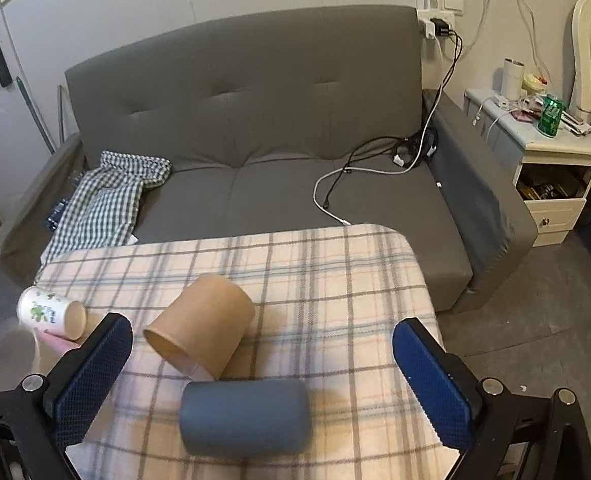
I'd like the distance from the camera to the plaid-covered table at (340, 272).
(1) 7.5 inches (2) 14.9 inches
2
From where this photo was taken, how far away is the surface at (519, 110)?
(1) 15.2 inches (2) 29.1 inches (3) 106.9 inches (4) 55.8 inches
2
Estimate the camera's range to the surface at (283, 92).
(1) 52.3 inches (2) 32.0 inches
2
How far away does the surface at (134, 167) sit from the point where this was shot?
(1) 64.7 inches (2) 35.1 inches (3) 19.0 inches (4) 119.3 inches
2
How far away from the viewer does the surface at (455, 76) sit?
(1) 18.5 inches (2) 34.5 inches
2
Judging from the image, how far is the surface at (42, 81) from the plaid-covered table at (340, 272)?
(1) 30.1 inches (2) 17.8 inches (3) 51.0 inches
3
